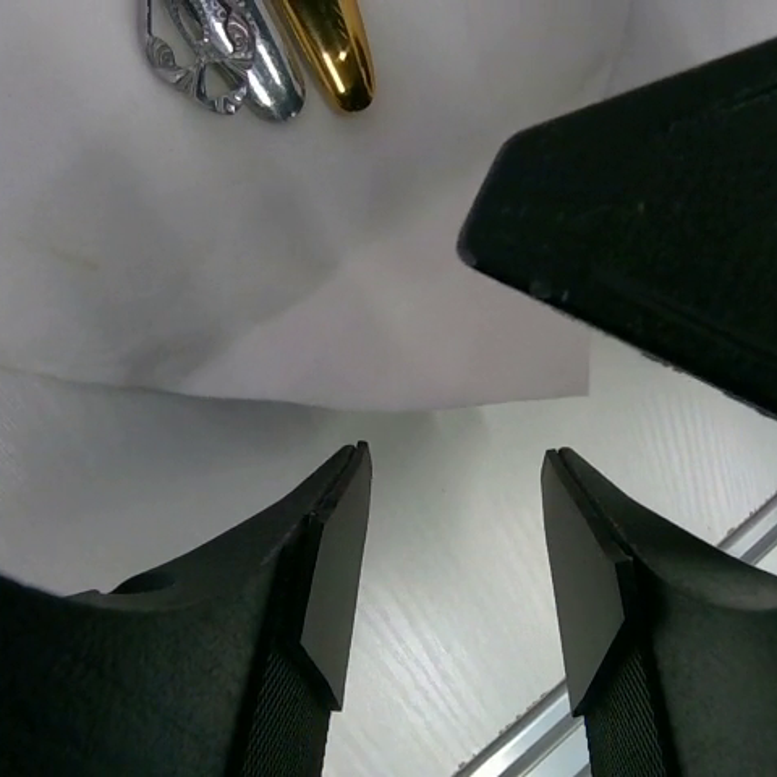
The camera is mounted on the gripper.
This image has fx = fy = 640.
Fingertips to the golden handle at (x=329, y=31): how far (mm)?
98 millimeters
